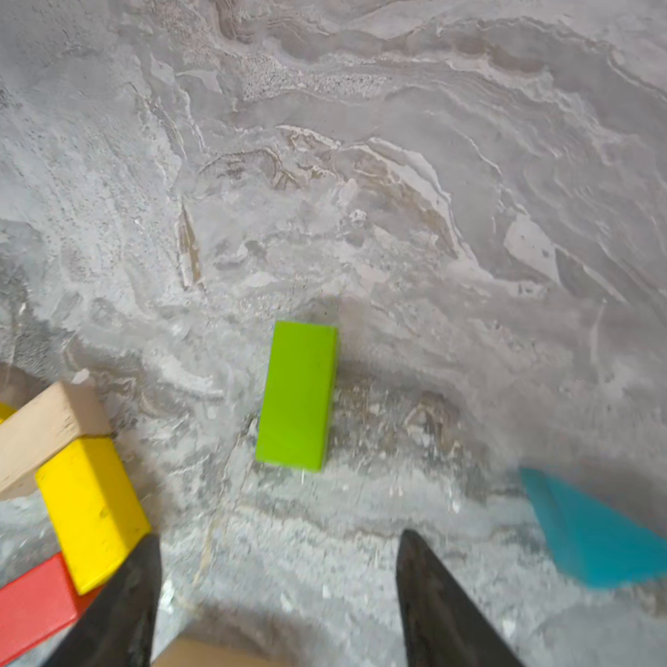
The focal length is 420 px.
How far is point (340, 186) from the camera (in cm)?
24.2
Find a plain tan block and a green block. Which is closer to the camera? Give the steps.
Plain tan block: at (62, 415), depth ≈ 20.9 cm
Green block: at (296, 410), depth ≈ 18.6 cm
Comparison: 18.6 < 20.9
Closer to the camera: green block
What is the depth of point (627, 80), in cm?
22.4
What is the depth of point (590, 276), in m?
0.20
